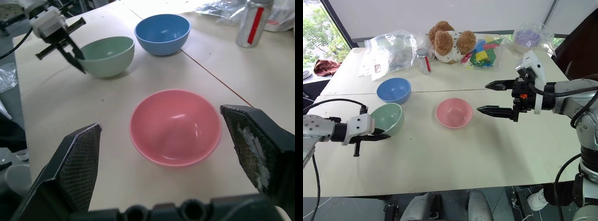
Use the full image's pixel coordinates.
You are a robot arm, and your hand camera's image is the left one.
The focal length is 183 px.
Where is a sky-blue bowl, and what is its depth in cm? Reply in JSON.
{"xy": [163, 32], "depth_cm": 49.9}
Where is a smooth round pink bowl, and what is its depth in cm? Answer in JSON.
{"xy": [175, 126], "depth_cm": 29.8}
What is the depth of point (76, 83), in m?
0.413
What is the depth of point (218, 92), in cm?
35.4
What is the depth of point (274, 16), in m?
0.439
